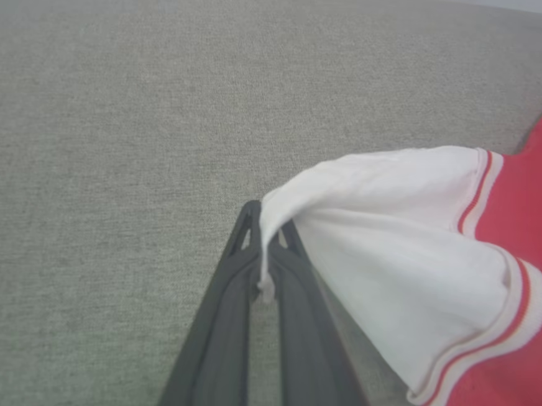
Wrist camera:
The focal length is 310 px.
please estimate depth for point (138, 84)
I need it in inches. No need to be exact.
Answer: 8 inches
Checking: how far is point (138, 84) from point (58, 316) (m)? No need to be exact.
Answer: 0.15 meters
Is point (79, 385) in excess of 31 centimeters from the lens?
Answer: No
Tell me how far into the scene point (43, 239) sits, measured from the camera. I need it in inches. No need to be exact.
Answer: 6 inches
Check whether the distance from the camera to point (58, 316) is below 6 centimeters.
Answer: No
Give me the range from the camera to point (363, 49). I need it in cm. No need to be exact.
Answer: 26 centimeters
